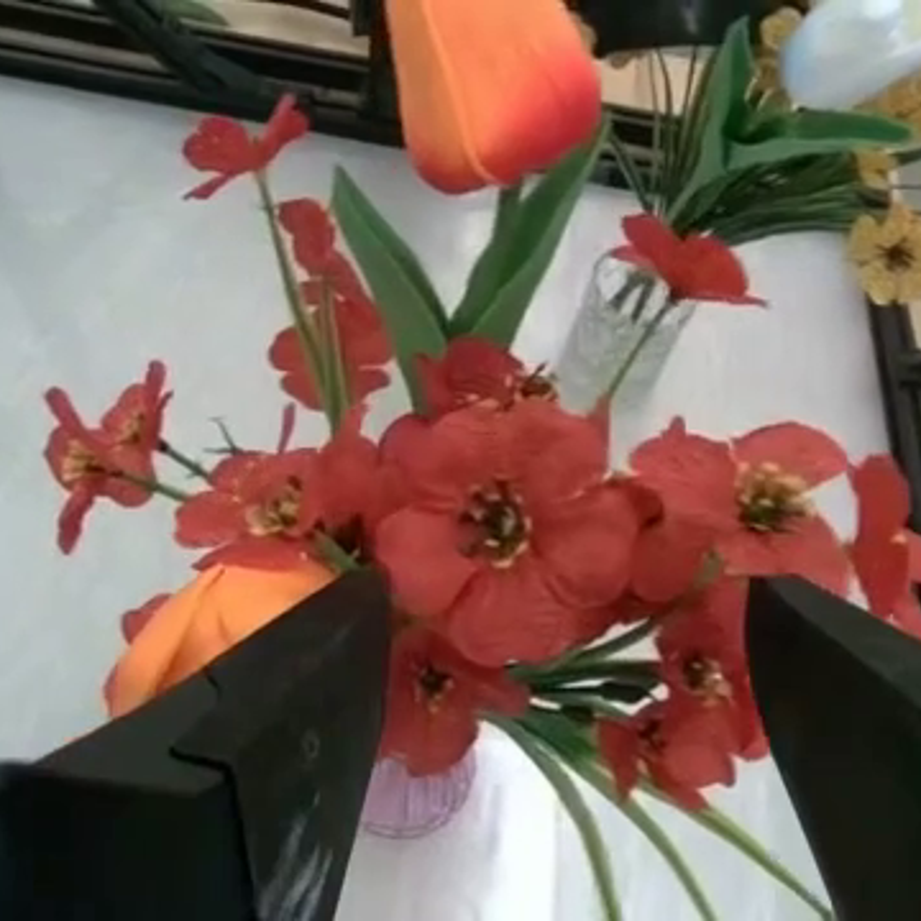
If the gripper slid straight sideways into the pink vase, which side of the pink vase, as the camera sees it, would take the hit, right or left? Answer: right
Using a heat-style depth colormap where near is light and far is dark, would the pink vase or the green leaf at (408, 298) be the darker patch? Answer the pink vase or the green leaf. Answer: the pink vase
Calling sorted(objects, key=lambda o: o.y) on pixel coordinates with y pointing down, which is first, the green leaf or the pink vase? Answer: the green leaf
